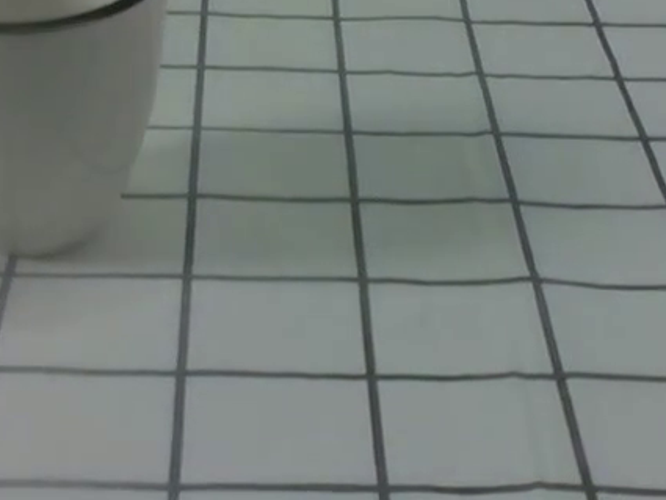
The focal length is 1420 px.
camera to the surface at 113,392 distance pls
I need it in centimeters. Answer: About 35.1 centimeters from the camera.
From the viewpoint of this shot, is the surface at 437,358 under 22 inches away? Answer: Yep
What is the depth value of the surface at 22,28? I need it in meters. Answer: Close to 0.338 meters.
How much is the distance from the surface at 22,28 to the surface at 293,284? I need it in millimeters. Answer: Looks like 102 millimeters.
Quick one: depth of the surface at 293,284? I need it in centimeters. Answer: I'd estimate 39.1 centimeters.
